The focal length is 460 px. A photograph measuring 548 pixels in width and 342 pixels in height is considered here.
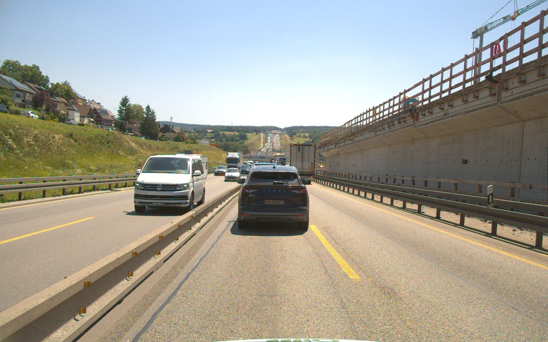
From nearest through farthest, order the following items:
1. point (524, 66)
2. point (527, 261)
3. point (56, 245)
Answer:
point (527, 261) → point (56, 245) → point (524, 66)

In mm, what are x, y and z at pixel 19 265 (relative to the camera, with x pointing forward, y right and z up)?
(7098, -3990, -1424)

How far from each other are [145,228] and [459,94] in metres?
15.5

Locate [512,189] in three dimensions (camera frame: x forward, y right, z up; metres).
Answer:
(17.97, 9.14, -0.80)

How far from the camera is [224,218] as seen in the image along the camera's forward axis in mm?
14288

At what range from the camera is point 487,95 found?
18238mm

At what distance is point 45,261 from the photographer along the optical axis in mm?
7408

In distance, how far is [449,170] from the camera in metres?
24.3

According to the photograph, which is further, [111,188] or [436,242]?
[111,188]

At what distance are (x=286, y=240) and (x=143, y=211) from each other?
25.8 ft

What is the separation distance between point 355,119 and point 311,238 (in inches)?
1430

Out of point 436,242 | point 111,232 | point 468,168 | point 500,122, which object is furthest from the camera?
point 468,168

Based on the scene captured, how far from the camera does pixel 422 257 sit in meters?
8.32

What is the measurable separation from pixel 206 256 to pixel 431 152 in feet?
71.7

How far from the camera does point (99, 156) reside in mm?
73826

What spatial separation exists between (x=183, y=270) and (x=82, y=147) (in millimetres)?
69389

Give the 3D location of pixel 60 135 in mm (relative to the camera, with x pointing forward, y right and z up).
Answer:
(70591, -33330, 4783)

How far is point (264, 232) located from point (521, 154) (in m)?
11.6

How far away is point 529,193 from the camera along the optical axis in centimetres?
1683

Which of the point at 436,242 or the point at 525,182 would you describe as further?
the point at 525,182

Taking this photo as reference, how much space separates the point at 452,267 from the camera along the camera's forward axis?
7.49 m

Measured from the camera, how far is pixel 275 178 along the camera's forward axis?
10950mm

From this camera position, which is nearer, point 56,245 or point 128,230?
point 56,245
